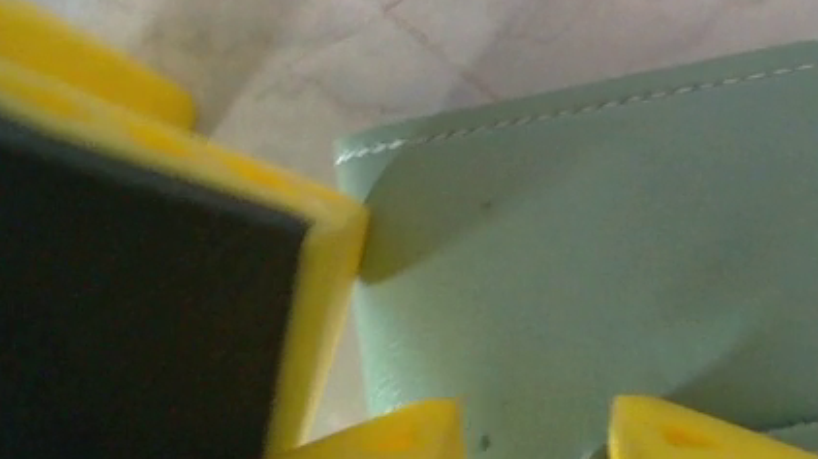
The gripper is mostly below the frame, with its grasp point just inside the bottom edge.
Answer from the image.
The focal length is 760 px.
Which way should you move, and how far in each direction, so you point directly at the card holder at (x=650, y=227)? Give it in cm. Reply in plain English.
That's 1.4 cm right and 2.2 cm up.
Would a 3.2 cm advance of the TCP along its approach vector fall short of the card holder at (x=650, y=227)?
no
